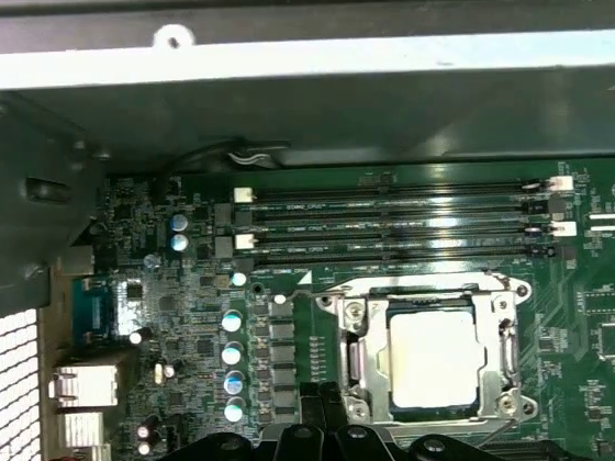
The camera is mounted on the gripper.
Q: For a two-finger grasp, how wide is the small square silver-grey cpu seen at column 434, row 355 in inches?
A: about 1.7 inches
